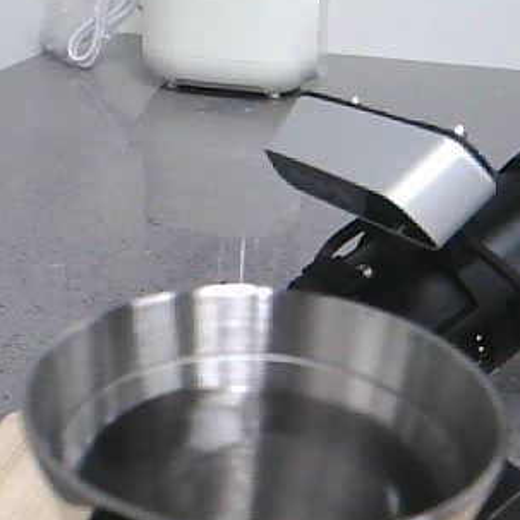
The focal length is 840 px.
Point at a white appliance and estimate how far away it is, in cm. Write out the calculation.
Pixel: (237, 12)
Edges: (143, 16), (326, 16)
Span in pixels = 326 - 143 = 183 px
Physical span ~ 20.7 cm
Distance from the camera = focal length * physical span / span in pixels = 840 * 20.7 / 183 = 95.0 cm
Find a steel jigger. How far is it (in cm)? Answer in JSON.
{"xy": [263, 435], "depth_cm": 10.9}
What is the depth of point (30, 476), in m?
0.305
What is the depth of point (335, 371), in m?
0.108
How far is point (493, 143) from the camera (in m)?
0.856
